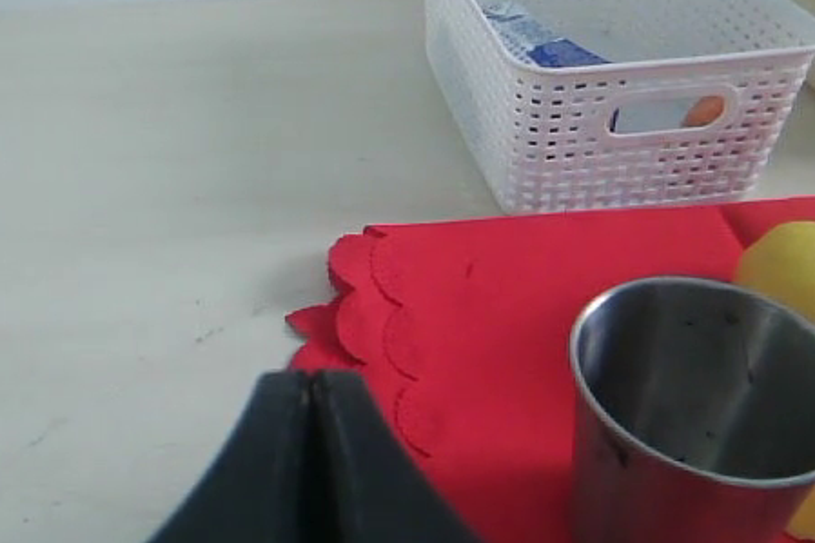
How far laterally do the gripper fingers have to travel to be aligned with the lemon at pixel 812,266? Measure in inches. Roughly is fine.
Right 7 inches.

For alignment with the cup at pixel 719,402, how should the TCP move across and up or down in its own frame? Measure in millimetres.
Right 131 millimetres, then down 92 millimetres.

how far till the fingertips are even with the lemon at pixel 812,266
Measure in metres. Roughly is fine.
0.20 metres.

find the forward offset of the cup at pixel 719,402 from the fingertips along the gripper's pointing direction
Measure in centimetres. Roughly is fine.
15 centimetres.

